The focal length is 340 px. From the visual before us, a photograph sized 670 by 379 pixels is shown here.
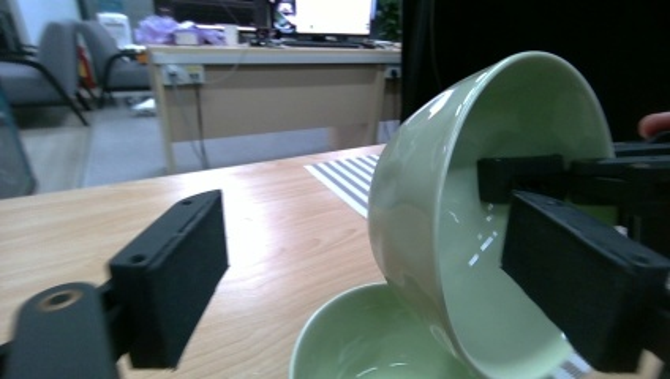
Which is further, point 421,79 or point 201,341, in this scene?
point 421,79

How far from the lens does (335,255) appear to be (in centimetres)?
37.1

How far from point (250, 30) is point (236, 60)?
342 mm

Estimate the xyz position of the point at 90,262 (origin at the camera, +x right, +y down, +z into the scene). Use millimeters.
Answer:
(-242, 73, 337)

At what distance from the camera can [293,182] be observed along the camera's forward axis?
52.9cm

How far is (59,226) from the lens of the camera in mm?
388

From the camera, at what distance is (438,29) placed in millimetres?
1371

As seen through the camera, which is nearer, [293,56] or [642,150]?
[642,150]

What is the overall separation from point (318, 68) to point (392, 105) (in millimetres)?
558

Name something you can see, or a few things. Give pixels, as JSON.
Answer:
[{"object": "pale green bowl", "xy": [443, 196]}]

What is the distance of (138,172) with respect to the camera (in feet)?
6.499

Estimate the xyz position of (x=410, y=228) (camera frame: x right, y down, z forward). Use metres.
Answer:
(0.022, 0.011, 0.100)

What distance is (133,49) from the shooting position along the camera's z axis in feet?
10.310

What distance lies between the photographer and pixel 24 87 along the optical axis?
2374 millimetres

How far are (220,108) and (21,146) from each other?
88.3cm

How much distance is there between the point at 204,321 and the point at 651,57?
1.127 metres

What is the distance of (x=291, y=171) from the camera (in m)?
0.565

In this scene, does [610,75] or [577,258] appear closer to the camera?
[577,258]
